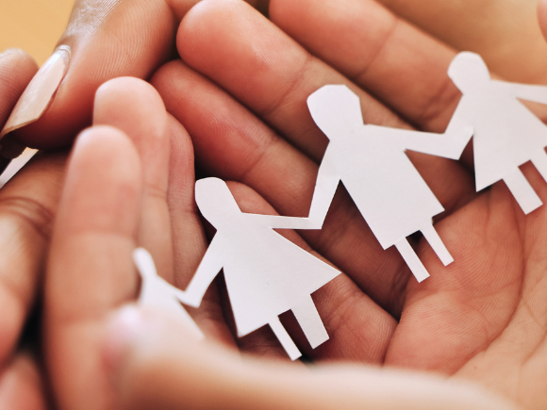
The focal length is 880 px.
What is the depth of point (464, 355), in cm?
13.4
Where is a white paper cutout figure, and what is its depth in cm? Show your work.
Position in the image: (379, 172)
Opposite edges: (317, 90), (447, 263)
Apparent size = √((447 − 317)² + (263 − 90)²) = 216 px
Actual size ≈ 3.6 cm
Distance = focal length × actual size / apparent size = 880 × 3.6 / 216 = 14.7 cm
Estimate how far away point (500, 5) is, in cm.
17.7
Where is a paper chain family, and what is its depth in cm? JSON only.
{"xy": [372, 192], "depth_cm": 14.5}
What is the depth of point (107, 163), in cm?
11.5
